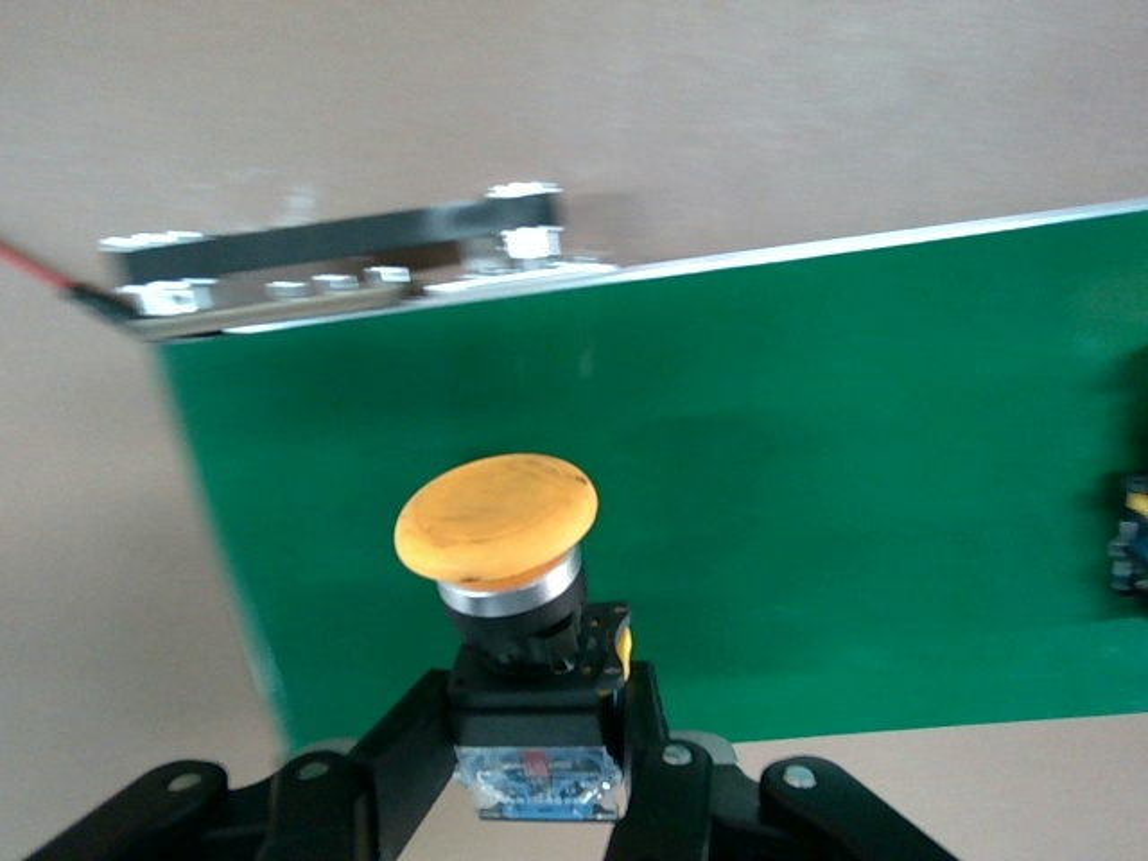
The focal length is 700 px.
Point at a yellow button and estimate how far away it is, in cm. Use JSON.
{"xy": [495, 521], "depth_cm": 12.8}
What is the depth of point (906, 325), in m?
0.178
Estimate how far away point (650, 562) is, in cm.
20.2
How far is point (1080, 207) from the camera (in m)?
0.235
